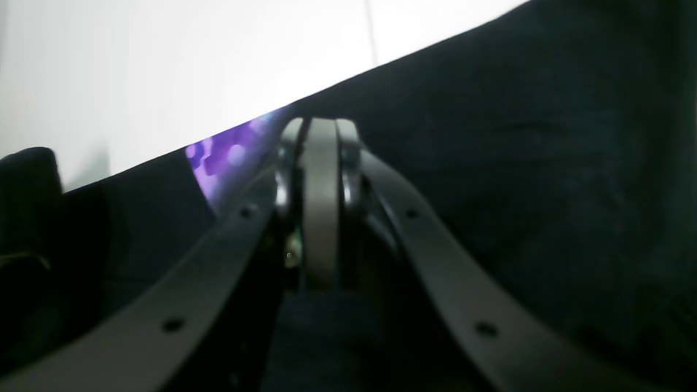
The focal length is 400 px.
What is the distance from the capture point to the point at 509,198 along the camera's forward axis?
177 millimetres

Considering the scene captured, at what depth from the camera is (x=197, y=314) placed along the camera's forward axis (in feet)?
0.20

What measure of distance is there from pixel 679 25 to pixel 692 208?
71 millimetres

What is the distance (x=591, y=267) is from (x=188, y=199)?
9.18 inches

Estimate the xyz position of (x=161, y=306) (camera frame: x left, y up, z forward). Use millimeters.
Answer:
(29, -17, 61)

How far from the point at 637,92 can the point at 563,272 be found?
0.252 feet

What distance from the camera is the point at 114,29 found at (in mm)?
334

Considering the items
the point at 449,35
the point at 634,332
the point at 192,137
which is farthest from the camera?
the point at 192,137

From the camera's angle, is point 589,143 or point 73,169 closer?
point 589,143

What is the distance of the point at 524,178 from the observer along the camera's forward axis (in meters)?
0.18

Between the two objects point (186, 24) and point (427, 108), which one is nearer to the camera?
point (427, 108)

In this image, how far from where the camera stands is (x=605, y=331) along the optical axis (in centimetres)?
15.2

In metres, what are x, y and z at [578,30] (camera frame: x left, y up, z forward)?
(-0.098, 0.071, 0.174)

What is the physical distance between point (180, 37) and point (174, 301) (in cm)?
28.7

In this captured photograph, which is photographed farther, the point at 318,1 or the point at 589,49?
the point at 318,1

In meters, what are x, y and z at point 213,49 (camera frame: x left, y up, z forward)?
(0.097, 0.104, 0.276)

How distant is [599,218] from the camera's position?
0.16m

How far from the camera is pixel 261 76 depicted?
0.832 ft

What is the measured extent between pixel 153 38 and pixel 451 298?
13.03 inches

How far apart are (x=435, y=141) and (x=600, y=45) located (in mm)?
77

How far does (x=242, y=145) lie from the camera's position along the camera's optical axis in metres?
0.25

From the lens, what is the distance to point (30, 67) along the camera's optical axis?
397 millimetres

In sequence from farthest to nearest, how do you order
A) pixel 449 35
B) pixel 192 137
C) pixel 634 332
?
pixel 192 137, pixel 449 35, pixel 634 332
